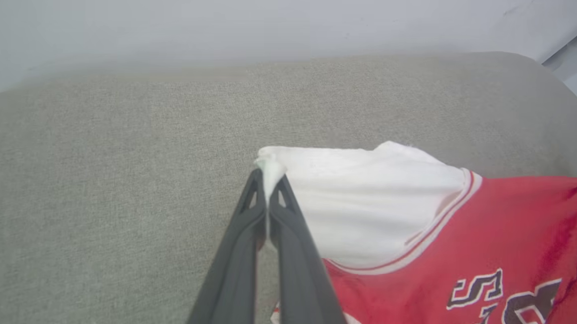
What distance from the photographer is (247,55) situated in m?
0.494

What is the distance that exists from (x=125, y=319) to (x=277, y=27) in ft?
1.583

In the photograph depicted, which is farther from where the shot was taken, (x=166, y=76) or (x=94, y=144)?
(x=166, y=76)

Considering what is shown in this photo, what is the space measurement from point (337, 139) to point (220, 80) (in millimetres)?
178

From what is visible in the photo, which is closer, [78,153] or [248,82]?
[78,153]

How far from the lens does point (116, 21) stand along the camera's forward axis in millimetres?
366

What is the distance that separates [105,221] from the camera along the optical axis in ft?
0.690

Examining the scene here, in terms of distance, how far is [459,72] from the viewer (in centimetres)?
44.9

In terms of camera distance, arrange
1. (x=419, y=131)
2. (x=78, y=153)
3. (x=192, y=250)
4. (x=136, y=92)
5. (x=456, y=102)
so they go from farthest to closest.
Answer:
(x=456, y=102) > (x=419, y=131) > (x=136, y=92) > (x=78, y=153) > (x=192, y=250)

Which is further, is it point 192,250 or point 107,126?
point 107,126

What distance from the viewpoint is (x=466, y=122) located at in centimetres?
37.0

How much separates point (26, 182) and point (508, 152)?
0.584 meters

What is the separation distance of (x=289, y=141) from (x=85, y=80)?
27.8cm

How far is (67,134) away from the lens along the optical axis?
0.249 metres

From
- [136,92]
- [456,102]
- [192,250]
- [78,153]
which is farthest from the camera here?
[456,102]

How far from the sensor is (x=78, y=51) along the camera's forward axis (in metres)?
0.385

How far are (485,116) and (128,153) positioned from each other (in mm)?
499

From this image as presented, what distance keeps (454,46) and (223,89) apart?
0.679 meters

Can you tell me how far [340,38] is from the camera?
0.530 meters

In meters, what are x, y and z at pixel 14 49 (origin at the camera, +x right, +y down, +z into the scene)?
(-0.440, -0.181, 0.349)

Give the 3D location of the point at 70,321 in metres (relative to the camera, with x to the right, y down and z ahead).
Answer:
(-0.164, 0.121, 0.171)

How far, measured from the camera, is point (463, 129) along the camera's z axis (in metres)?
0.361

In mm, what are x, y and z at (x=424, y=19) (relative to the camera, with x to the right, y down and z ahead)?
(309, -325, 558)
